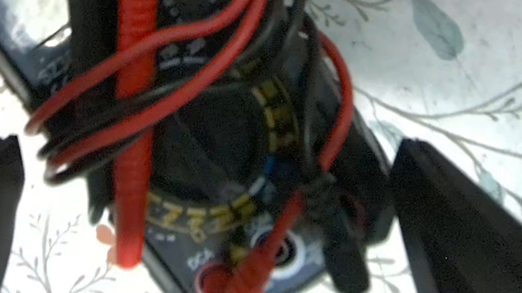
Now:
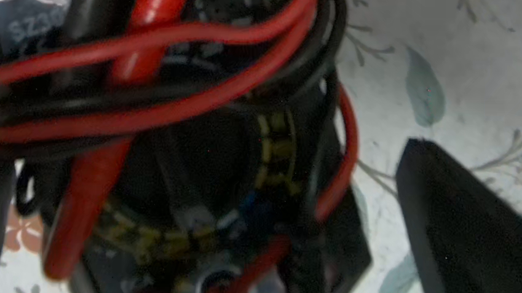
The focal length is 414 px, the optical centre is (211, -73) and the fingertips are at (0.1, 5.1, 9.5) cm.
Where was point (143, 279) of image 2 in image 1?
[204, 253]
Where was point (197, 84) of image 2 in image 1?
[188, 77]
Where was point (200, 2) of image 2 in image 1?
[175, 10]
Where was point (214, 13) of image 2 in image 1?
[188, 15]
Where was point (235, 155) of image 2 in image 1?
[245, 128]
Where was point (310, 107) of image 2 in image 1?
[295, 70]
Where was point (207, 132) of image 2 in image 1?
[217, 115]
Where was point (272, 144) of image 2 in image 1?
[273, 110]
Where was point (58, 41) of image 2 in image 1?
[73, 74]
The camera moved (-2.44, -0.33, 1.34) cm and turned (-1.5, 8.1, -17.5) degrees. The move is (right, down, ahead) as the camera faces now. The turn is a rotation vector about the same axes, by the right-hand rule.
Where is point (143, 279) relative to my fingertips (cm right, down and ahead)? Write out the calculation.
Same point in image 1: (204, 253)
Lens distortion: small
Corrected for the turn = (204, 253) rotated by (1.5, -8.1, 17.5) degrees = (49, 219)
Disparity in x = 49 - 143 = -94 px
Pixels from centre = 49 - 211 = -162 px
Depth = (focal length * move right - pixels from centre * move ahead) / disparity = (414 * (-2.44) - (-162) * 1.34) / (-94) = (-1010.16 - (-217.08)) / (-94) = -793.08 / (-94) = 8.4 cm
Right of the camera: about -1.4 cm
Down from the camera: about 6.7 cm
From the fingertips = (right, down, depth) - fingertips = (-1.4, 6.7, 8.4) - (0.1, 5.1, 9.5) = (-1.5, 1.6, -1.1) cm
Between the fingers? yes
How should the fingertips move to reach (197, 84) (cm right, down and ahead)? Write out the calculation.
Same point in image 1: (188, 77)
Lens distortion: small
Corrected for the turn = (188, 77) rotated by (1.5, -8.1, 17.5) degrees = (86, 46)
Disparity in x = 86 - 197 = -111 px
Pixels from centre = 86 - 211 = -125 px
Depth = (focal length * move right - pixels from centre * move ahead) / disparity = (414 * (-2.44) - (-125) * 1.34) / (-111) = (-1010.16 - (-167.5)) / (-111) = -842.66 / (-111) = 7.6 cm
Right of the camera: about -0.3 cm
Down from the camera: about 2.7 cm
From the fingertips = (right, down, depth) - fingertips = (-0.3, 2.7, 7.6) - (0.1, 5.1, 9.5) = (-0.4, -2.4, -1.9) cm
Between the fingers? no
